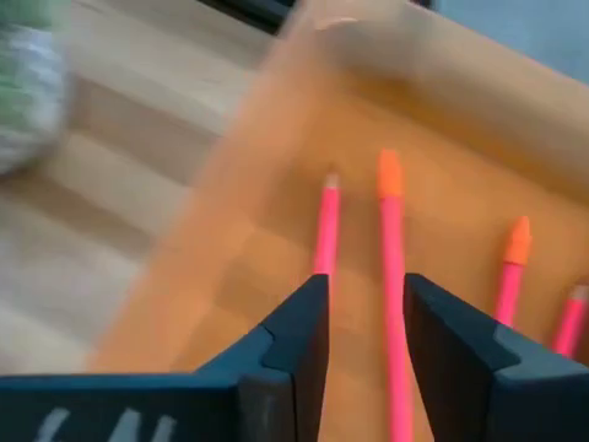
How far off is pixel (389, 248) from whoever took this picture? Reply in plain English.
About 7 in from the camera.
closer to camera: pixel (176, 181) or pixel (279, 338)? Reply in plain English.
Pixel (279, 338).
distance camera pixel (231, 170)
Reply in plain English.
Roughly 8 in from the viewpoint.
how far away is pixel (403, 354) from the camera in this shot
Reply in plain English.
I'd say 7 in.
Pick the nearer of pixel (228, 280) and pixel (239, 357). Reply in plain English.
Pixel (239, 357) sits closer.
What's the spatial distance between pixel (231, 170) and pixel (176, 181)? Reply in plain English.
Just about 1 in.
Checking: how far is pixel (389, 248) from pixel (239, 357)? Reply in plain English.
~5 in
